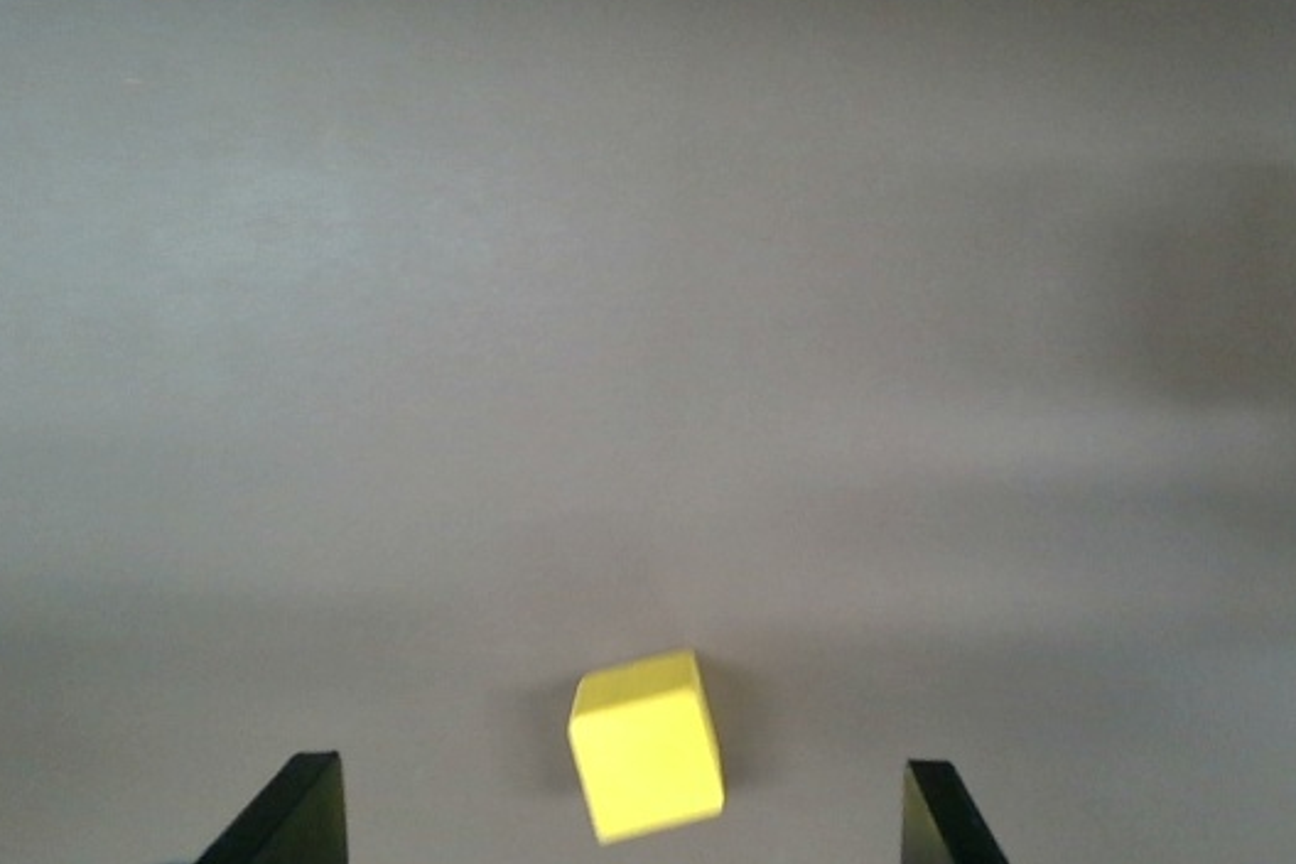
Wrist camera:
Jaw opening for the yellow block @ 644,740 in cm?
Around 5.3 centimeters
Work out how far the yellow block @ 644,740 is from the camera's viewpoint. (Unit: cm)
Around 35.7 centimeters
